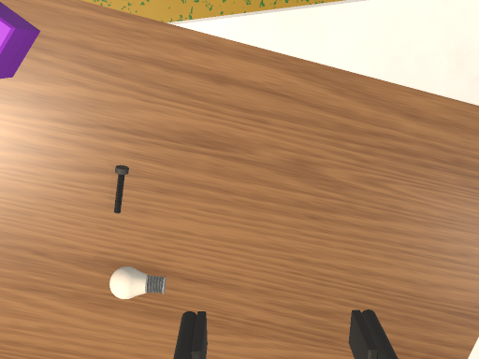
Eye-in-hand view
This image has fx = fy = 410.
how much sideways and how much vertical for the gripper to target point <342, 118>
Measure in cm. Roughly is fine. 7 centimeters right / 2 centimeters up
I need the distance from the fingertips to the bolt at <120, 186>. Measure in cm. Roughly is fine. 22 centimeters
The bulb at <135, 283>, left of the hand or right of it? left
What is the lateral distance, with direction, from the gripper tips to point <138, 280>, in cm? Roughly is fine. 8 centimeters left
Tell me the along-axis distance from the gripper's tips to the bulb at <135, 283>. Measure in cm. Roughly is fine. 18 centimeters
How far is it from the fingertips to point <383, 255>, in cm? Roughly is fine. 25 centimeters
